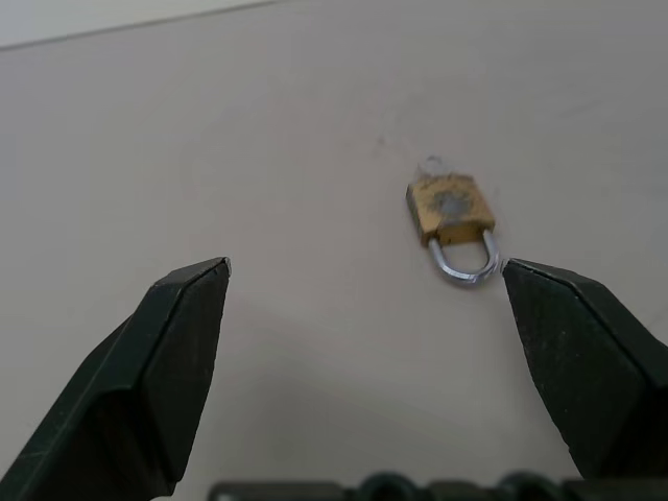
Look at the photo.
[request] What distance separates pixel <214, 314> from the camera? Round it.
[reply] 9 cm
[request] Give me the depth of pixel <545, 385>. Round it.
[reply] 8 cm
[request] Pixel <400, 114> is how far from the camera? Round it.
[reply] 18 cm
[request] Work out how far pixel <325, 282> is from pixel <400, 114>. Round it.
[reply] 9 cm
